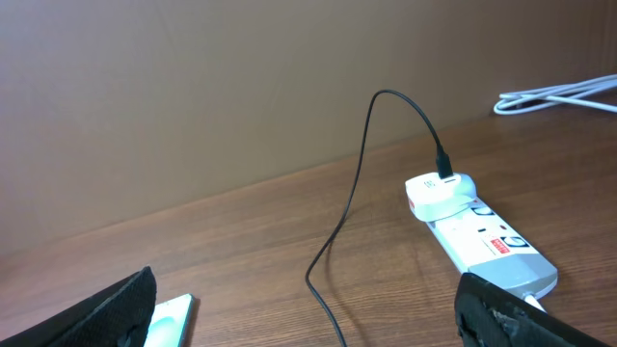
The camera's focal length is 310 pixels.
Q1. how much to nudge the hand left or right for the phone at (170, 319)
A1. left: 159 millimeters

Q2. Hand frame: the phone at (170, 319)'s up/down offset from the tool axis?
A2. down: 235 millimeters

Q3. What's the remaining forward stroke to the phone at (170, 319)?
A3. 186 millimeters

